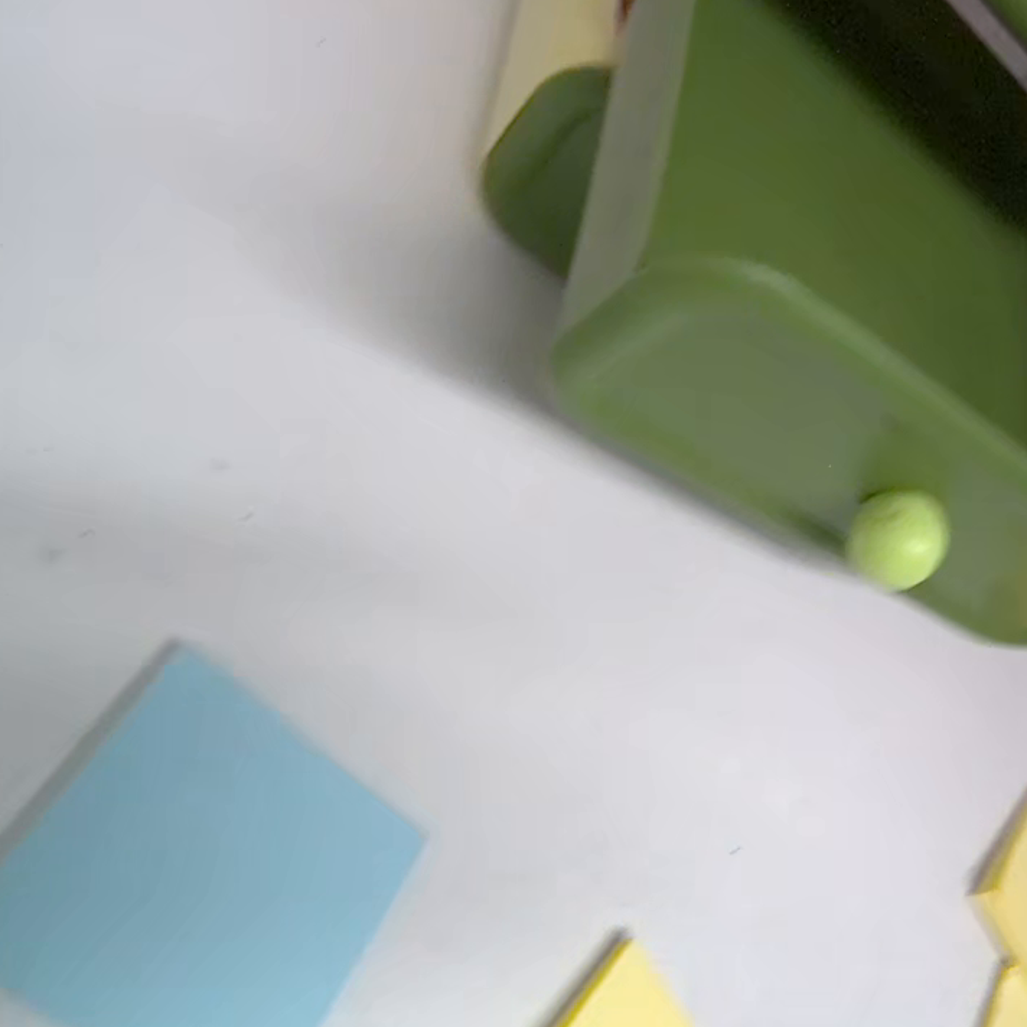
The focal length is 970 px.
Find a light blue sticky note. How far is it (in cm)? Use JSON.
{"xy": [182, 909], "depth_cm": 22.0}
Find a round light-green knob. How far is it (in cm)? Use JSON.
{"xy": [895, 548], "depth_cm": 23.7}
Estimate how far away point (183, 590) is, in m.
0.237
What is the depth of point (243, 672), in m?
0.241
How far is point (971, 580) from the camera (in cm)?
27.4
